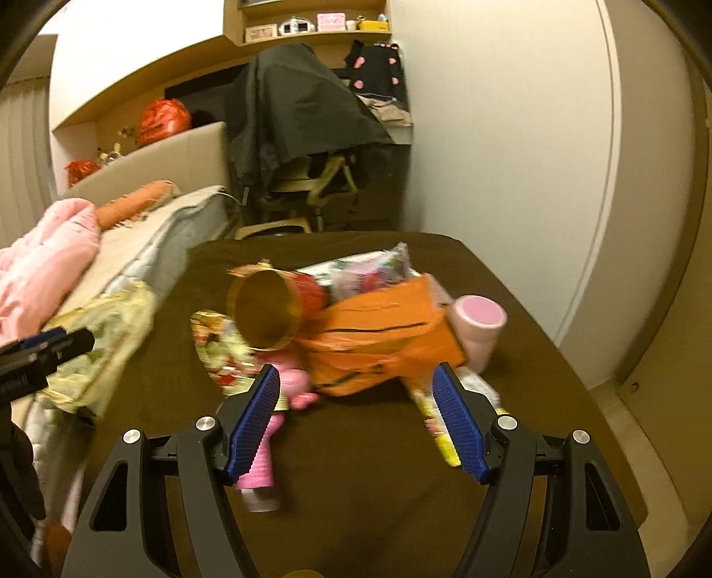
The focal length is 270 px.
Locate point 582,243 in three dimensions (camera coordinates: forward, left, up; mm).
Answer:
(382, -425, 104)

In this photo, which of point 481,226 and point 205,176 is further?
point 205,176

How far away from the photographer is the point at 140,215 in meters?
0.845

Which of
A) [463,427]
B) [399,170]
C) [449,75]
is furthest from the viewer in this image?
[399,170]

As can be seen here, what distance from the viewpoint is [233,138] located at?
963 millimetres

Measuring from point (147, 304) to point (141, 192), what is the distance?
3.647 feet

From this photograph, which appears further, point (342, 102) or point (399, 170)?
point (399, 170)

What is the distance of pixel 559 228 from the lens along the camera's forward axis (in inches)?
17.31

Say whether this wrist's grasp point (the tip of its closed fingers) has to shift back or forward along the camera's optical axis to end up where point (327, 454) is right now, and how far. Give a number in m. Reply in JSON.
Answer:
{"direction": "forward", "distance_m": 0.059}

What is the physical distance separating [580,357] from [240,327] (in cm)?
73.9

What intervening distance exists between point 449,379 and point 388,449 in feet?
0.419

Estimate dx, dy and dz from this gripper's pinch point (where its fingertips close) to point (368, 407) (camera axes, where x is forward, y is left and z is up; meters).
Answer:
(0.097, -0.009, -0.057)

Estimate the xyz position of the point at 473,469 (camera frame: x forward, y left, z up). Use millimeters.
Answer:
(65, -34, -50)

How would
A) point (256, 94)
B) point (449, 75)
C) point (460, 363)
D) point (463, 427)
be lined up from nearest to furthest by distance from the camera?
point (463, 427) < point (460, 363) < point (449, 75) < point (256, 94)

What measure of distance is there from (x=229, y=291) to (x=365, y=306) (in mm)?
207

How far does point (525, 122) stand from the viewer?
448mm

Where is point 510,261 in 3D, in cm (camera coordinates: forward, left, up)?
(64.5, -40.8, 9.9)

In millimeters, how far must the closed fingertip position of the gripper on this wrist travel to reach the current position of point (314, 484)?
111

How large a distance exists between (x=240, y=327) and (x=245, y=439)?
17.5cm

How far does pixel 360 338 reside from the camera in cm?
22.9

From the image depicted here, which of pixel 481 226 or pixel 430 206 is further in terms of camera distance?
pixel 430 206

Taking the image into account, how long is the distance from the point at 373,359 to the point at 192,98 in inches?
88.58

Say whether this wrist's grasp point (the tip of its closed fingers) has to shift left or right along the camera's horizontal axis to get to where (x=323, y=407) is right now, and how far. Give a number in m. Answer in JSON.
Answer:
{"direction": "left", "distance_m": 0.029}

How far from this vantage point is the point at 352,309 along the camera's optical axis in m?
0.277

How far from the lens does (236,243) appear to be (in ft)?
1.597

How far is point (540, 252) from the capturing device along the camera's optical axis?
0.518 metres

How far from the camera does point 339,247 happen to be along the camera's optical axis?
47.7 centimetres
